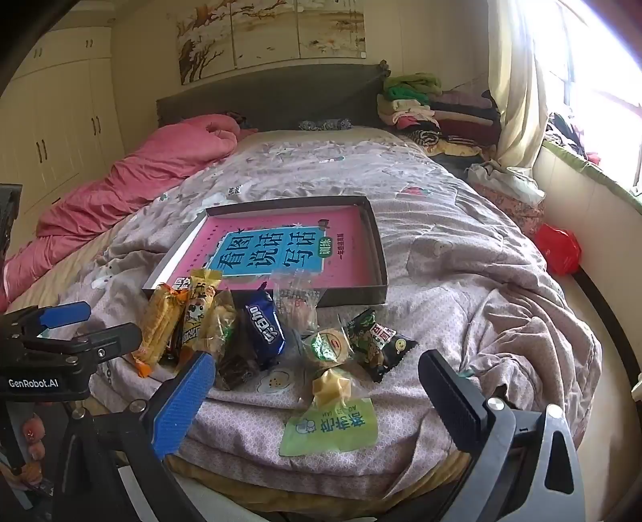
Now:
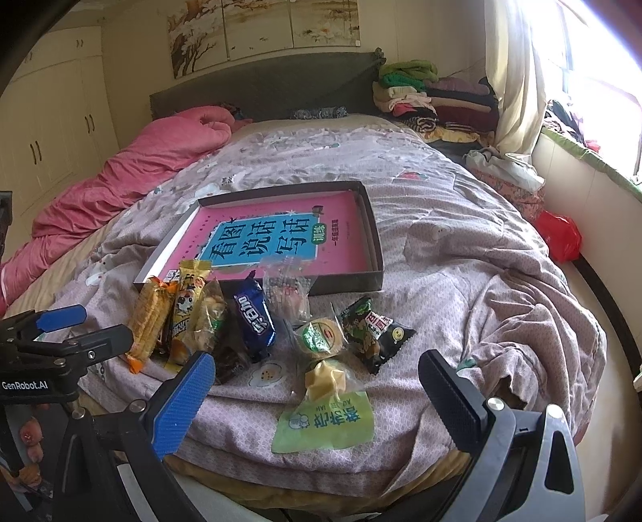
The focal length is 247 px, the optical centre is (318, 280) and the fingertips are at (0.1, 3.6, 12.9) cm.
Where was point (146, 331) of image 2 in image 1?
[155, 337]
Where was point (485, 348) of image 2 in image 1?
[483, 359]
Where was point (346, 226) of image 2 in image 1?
[351, 240]
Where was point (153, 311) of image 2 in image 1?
[163, 317]
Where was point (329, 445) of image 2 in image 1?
[335, 448]
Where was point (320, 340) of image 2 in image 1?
[328, 349]
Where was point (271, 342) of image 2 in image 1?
[281, 351]
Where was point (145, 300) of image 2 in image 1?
[156, 307]
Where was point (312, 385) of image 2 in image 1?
[319, 392]
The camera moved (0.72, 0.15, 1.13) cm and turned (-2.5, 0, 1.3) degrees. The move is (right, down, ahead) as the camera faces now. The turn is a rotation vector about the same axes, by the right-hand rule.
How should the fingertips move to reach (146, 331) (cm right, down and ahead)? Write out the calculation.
Same point in image 1: (155, 337)
Lens distortion: too large to triangulate
Estimated depth ~ 20.1 cm
Right of the camera ~ -17.3 cm
Down from the camera ~ 5.1 cm
From the fingertips = (right, down, depth) - fingertips = (-17.3, 5.1, 20.1) - (0.1, 3.6, 12.9) = (-17.4, 1.5, 7.2) cm
If I closed now, would that point be between the fingertips? no
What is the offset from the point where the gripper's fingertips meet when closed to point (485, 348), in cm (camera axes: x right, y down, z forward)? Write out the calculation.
Same point in image 1: (483, 359)
Lens distortion: too large to triangulate
Estimated depth ~ 17.8 cm
Right of the camera ~ 15.0 cm
Down from the camera ~ 6.1 cm
From the fingertips = (right, down, depth) - fingertips = (15.0, 6.1, 17.8) - (0.1, 3.6, 12.9) = (14.9, 2.5, 4.9) cm
If I closed now, would that point be between the fingertips? no
